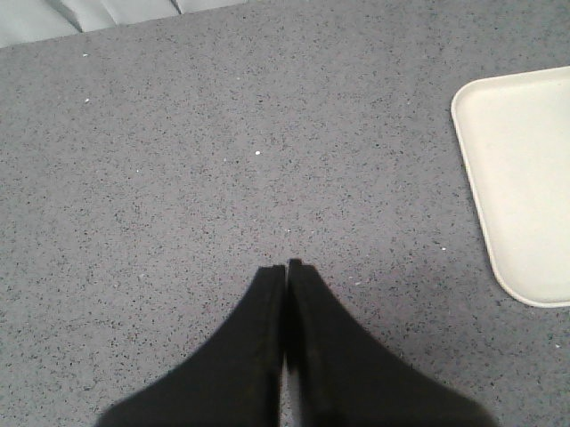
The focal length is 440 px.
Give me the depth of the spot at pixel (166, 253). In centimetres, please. 42.5 cm
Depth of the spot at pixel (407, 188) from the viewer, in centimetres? 40.9 cm
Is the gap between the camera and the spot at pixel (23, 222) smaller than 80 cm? yes
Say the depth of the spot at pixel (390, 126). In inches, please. 17.4 in
